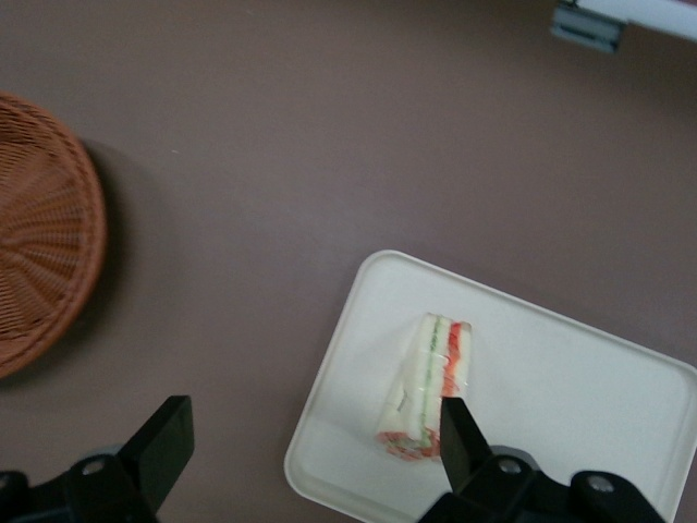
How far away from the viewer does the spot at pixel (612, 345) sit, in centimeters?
It's 43.4cm away.
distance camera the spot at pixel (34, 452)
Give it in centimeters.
43.6cm from the camera.
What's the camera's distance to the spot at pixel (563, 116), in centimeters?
It's roughly 46.0cm from the lens.
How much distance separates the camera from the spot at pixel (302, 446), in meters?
Depth: 0.429m.
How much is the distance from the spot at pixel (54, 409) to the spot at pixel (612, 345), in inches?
Roughly 23.0in.
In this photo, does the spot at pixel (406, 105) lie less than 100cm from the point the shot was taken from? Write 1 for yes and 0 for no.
1
